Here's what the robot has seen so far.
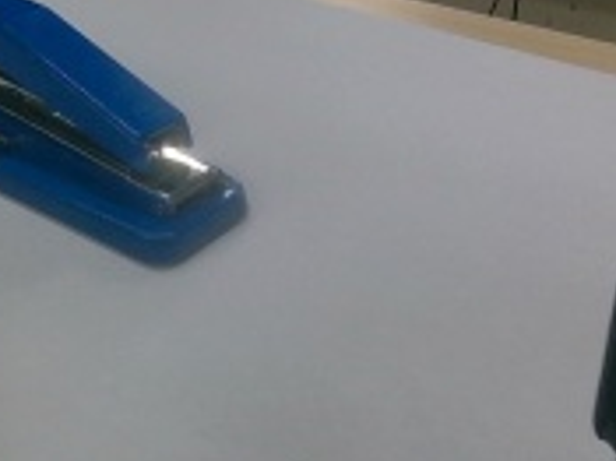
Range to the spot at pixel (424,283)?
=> 25 cm
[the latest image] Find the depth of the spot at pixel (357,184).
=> 29 cm
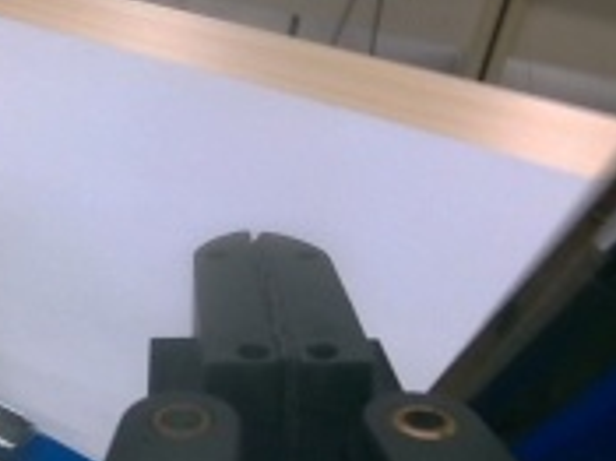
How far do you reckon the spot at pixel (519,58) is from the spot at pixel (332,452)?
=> 141 cm
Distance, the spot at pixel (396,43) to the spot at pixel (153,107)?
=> 119 cm
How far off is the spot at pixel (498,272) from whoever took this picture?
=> 25 cm
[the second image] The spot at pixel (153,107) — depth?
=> 30 cm
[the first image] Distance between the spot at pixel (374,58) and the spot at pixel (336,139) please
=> 9 cm
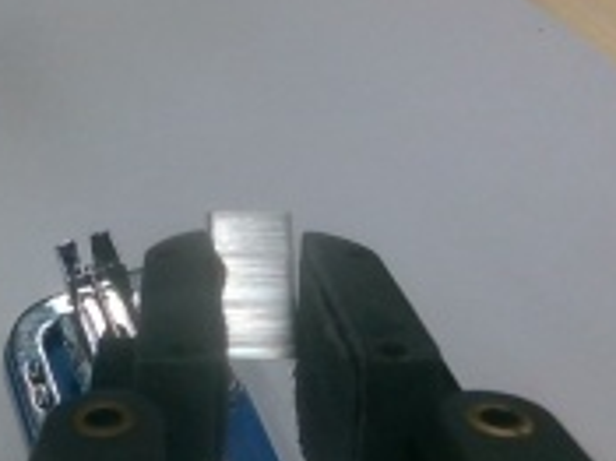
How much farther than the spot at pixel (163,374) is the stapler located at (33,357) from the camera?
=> 12 cm
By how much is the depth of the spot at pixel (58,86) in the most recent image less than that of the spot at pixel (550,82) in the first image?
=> 9 cm
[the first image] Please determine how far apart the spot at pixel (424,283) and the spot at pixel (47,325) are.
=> 12 cm
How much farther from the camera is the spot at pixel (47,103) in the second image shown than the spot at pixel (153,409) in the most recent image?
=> 22 cm
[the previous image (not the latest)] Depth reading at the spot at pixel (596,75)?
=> 140 cm
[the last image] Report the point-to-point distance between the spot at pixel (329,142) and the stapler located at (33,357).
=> 13 cm
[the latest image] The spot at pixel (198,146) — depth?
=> 27 cm
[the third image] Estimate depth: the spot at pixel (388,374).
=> 8 cm
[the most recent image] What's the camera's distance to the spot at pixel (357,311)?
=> 9 cm
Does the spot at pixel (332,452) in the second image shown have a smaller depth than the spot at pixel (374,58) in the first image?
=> yes
